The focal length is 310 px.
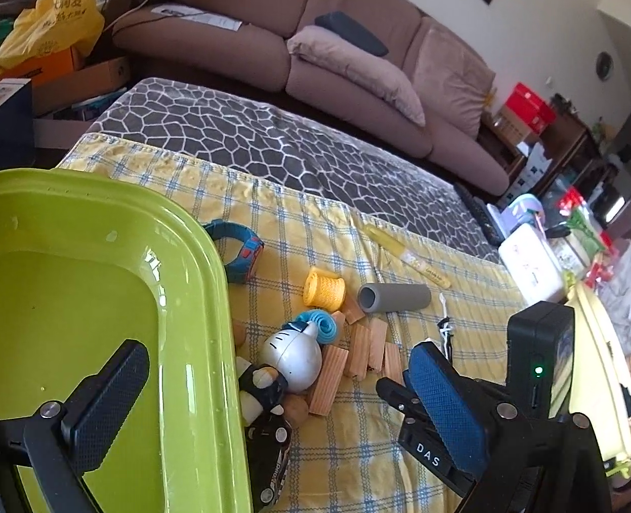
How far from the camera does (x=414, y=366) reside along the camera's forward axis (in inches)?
4.22

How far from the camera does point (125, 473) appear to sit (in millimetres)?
121

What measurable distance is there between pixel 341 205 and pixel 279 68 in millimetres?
732

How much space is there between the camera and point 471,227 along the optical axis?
2.026 ft

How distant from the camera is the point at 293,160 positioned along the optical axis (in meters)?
0.409

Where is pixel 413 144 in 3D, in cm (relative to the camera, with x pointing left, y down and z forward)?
(-38.0, -42.0, 109.4)

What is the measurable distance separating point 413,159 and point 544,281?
80.5cm

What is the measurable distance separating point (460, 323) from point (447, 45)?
5.424 feet

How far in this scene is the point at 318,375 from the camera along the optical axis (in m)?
0.208

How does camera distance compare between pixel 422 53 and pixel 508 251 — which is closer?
pixel 508 251

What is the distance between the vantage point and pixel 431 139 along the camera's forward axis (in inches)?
45.53

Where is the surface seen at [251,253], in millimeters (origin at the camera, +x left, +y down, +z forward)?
(48, -2, 233)

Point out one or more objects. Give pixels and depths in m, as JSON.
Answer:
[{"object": "lime green tray", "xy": [190, 251], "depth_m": 0.193}]

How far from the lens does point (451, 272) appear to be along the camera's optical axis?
441 mm

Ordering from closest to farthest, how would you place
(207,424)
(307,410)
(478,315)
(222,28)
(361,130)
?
(207,424) < (307,410) < (478,315) < (222,28) < (361,130)

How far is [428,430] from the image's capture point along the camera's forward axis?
168 mm

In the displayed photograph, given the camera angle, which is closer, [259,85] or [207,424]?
[207,424]

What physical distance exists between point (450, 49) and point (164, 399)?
1.894m
